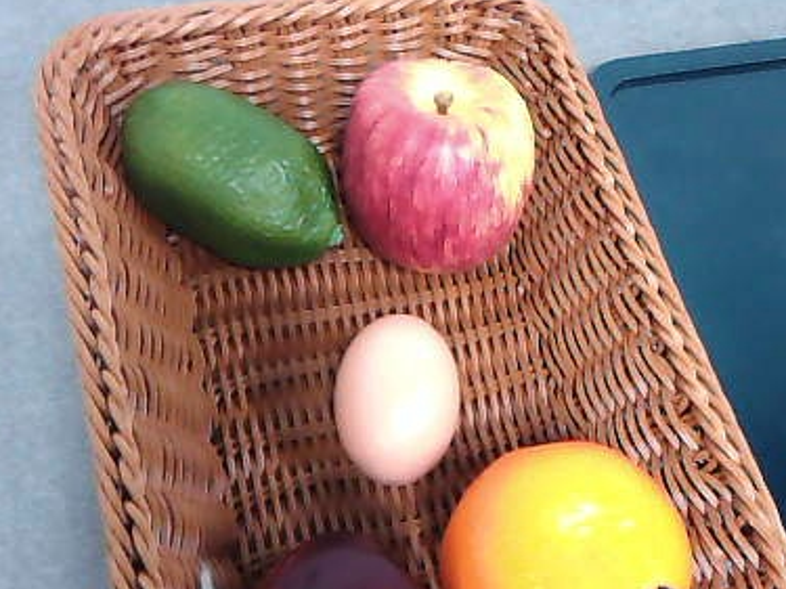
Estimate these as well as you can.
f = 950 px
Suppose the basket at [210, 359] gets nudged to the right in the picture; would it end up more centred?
Yes
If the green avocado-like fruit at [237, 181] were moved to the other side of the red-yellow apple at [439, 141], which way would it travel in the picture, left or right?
Right
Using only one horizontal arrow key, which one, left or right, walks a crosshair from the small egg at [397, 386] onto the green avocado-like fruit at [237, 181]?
Left
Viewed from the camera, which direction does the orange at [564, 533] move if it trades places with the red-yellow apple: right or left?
Left
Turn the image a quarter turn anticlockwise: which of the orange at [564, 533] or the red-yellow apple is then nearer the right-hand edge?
The orange
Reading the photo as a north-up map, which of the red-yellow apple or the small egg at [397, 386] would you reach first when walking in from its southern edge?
The small egg
